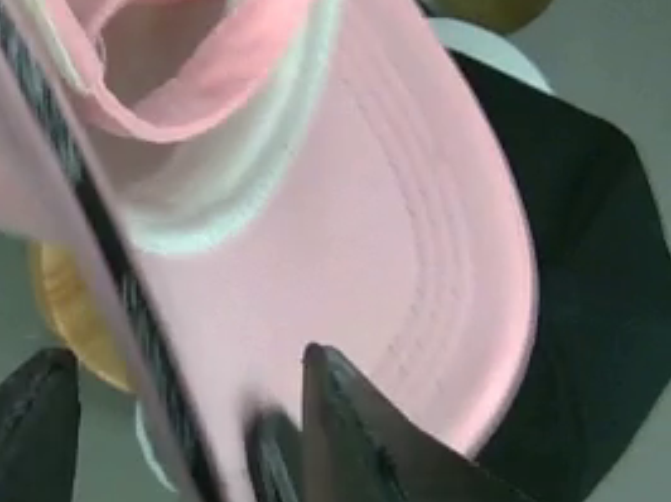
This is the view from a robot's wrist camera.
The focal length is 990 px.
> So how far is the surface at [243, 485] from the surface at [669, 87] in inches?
Close to 24.0 inches.
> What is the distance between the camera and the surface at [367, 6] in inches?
It's roughly 10.4 inches from the lens.
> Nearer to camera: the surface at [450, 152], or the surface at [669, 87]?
Closer: the surface at [450, 152]
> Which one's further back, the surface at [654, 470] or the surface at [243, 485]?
The surface at [654, 470] sits farther back.
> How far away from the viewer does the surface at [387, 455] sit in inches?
Depth: 4.0 inches.
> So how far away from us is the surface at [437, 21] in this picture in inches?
Roughly 21.7 inches.
